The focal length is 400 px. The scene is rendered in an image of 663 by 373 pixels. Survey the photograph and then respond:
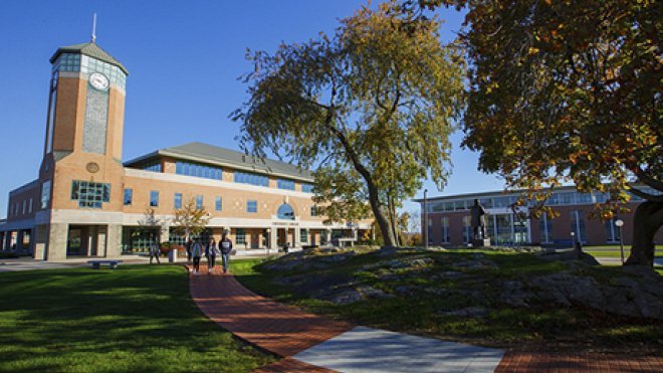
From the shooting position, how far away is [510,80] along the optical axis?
8086 mm

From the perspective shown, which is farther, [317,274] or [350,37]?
[350,37]

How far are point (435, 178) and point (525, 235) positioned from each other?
55710 mm

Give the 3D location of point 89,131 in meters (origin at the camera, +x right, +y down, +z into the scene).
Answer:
(-21.05, -4.81, 35.09)

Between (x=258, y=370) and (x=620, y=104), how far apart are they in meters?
7.30

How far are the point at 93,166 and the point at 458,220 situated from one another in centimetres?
5716

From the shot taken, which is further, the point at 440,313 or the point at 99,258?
the point at 99,258

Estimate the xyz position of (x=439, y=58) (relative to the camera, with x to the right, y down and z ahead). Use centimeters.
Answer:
(417, -492, 1554)

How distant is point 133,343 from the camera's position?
5.82 meters

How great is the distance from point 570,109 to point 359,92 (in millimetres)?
9411

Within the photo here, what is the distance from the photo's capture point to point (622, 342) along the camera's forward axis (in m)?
6.05

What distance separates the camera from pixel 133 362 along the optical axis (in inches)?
195

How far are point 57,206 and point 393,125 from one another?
29.8 meters

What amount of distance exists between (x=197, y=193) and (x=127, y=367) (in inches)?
1618

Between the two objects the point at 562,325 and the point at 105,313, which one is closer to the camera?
the point at 562,325

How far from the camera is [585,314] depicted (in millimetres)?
7188

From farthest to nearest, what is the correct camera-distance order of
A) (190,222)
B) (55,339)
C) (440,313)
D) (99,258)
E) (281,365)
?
(190,222) → (99,258) → (440,313) → (55,339) → (281,365)

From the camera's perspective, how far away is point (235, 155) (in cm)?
5228

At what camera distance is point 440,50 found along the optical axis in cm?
1570

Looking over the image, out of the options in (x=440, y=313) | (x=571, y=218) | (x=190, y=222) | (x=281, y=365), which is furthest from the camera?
(x=571, y=218)

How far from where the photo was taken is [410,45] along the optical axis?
1518cm

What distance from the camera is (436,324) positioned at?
709cm

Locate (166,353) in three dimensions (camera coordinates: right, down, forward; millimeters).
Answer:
(-2184, 2204, 5324)
